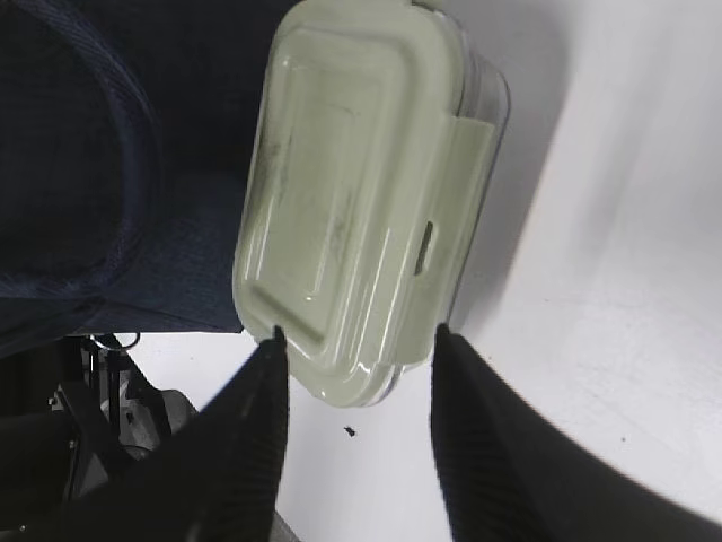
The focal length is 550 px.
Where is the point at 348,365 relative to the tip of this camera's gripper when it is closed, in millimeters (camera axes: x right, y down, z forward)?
(-4, 16, 77)

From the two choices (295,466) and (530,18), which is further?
(295,466)

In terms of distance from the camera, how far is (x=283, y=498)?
0.33 metres

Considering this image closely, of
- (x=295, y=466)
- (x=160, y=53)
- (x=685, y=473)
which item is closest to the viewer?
(x=685, y=473)

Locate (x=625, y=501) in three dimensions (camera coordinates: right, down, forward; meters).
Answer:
(0.030, 0.028, 0.063)

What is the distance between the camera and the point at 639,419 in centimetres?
18.1

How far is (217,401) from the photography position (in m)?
0.09

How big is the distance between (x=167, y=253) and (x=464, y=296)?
0.15 m

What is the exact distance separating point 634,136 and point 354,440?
19.3 centimetres

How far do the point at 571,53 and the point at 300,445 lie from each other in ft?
0.80

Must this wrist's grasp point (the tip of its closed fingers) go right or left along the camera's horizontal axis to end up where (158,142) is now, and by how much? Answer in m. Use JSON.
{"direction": "left", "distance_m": 0.072}

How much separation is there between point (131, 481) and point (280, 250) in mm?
157

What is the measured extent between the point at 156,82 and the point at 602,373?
0.21 metres

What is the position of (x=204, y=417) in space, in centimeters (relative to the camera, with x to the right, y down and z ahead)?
(-2.4, 2.5, 8.5)

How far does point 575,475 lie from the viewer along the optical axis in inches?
2.73

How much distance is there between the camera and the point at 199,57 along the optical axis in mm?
252

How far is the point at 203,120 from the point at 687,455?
22.9 cm

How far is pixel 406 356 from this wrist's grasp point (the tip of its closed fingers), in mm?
75

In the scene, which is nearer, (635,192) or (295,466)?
(635,192)

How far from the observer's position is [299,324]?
216 mm

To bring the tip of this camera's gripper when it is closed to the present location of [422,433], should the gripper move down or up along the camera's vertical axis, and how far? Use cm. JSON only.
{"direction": "down", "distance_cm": 5.7}

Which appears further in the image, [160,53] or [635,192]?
[160,53]

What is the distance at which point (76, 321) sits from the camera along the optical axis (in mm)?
289

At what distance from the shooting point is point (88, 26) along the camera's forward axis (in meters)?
0.19

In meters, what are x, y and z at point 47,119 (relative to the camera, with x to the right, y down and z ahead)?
(-0.121, -0.050, 0.214)

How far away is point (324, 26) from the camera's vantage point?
0.656 ft

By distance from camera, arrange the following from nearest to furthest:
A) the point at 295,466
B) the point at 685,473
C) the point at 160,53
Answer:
the point at 685,473, the point at 160,53, the point at 295,466
